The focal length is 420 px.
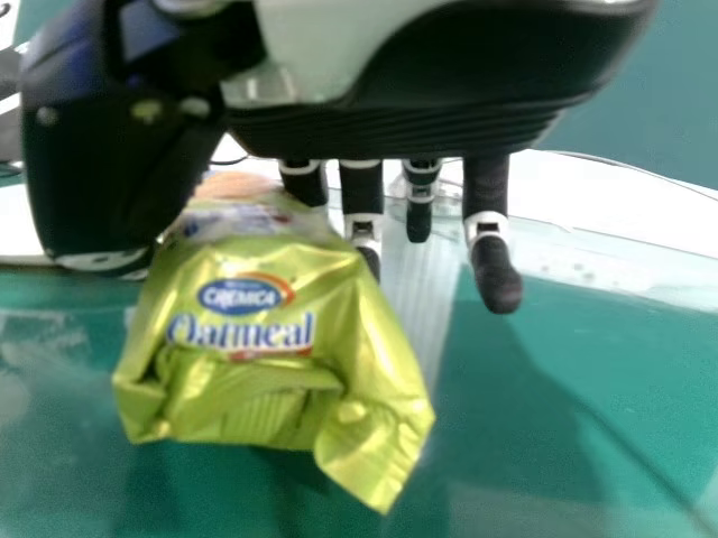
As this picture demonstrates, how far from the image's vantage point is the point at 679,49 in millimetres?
500

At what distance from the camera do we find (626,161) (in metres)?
0.580

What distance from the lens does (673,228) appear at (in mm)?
520

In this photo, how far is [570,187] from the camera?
0.556m

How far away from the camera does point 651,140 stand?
559 millimetres

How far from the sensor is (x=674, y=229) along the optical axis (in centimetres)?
52.0

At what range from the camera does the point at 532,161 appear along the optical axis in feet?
1.919

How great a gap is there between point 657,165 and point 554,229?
247 mm

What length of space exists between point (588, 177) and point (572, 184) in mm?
30

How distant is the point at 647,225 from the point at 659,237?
0.022 meters

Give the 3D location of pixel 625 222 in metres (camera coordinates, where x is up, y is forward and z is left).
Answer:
(0.065, 0.528, -0.334)

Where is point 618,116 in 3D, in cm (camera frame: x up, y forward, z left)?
(23.3, 56.2, -35.7)

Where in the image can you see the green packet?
[252,336]

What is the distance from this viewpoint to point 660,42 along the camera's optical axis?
506 millimetres
